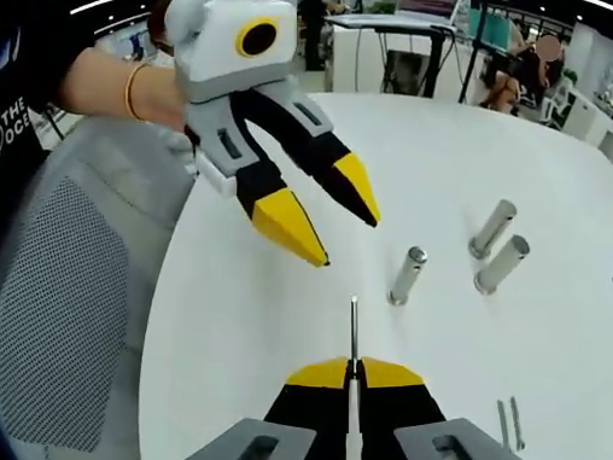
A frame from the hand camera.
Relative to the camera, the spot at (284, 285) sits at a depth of 21.2 cm.
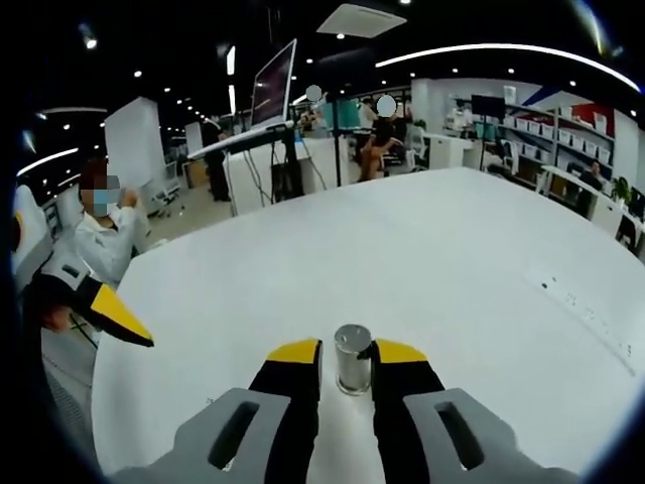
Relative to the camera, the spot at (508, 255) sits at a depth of 24.0 cm.
